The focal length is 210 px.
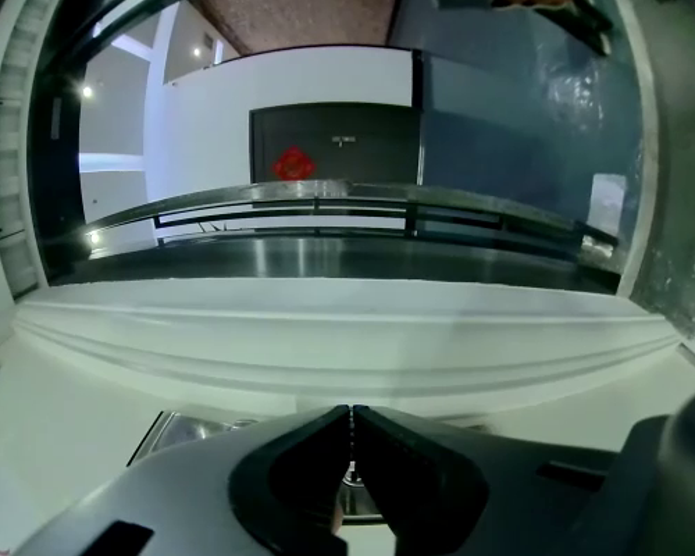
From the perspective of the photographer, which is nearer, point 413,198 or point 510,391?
point 510,391

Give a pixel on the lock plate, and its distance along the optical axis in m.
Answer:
[191, 432], 0.130 m

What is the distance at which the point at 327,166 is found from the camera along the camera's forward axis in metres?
2.87

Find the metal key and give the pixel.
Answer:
[352,480]

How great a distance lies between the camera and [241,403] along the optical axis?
16.2cm

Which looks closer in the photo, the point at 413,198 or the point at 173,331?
the point at 173,331

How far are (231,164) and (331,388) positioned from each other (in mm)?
3647

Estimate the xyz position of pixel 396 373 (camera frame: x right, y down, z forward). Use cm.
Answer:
(4.7, 8.8, 17.9)

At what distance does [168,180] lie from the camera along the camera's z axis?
8.981 ft

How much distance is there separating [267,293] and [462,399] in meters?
0.35

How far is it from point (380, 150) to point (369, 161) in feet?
0.73

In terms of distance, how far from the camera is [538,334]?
208 millimetres

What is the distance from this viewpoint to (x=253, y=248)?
1.379ft

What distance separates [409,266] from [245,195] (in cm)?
38.7

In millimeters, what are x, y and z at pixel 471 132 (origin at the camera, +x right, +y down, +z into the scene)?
(1504, -1818, 2135)

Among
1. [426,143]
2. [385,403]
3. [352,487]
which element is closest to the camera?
[352,487]

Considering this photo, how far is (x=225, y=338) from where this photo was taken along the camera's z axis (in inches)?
8.09

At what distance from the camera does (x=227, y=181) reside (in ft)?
9.44

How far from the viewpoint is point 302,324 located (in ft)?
0.73
